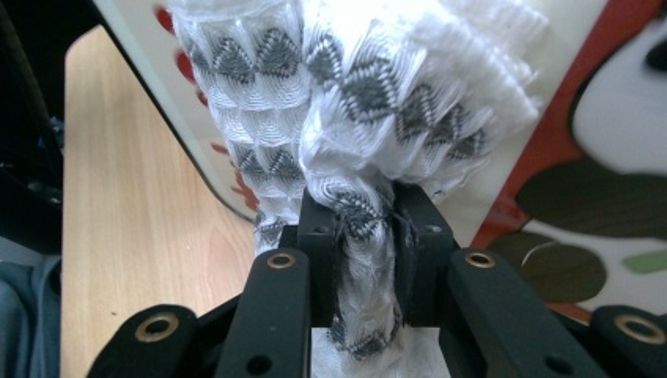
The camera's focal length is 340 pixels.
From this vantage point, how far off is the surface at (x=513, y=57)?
about 2.4 inches
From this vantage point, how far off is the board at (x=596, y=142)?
about 3.1 inches
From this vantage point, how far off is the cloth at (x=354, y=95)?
about 2.6 inches
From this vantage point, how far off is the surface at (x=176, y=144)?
about 10.6 inches
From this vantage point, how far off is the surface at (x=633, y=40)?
about 2.4 inches
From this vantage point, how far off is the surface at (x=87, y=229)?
about 10.3 inches
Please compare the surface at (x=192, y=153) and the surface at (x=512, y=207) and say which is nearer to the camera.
the surface at (x=512, y=207)
